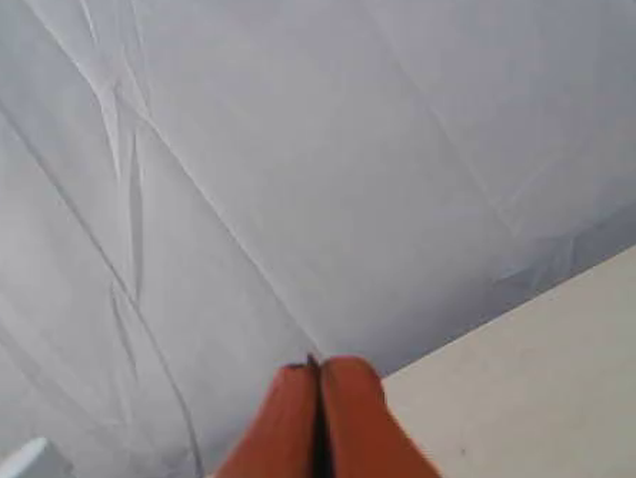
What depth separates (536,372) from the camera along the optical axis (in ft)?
1.955

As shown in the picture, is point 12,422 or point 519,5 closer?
point 519,5

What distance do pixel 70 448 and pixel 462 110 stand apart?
60.5 centimetres

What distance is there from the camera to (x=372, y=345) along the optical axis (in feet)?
2.591

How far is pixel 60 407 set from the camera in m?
0.842

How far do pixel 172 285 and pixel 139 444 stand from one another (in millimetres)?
215

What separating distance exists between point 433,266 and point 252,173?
217 mm

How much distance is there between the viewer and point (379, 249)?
75.3 centimetres

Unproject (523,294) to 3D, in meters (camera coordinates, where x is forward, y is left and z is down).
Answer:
(0.758, -0.220, 0.059)

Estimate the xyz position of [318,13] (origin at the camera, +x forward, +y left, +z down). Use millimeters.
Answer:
(673, 0, -216)

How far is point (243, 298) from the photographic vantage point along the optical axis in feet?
2.561

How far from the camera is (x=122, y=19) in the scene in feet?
2.237

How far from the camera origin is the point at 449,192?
72.7 cm

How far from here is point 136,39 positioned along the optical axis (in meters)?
0.688

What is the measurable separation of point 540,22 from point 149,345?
53.7 cm
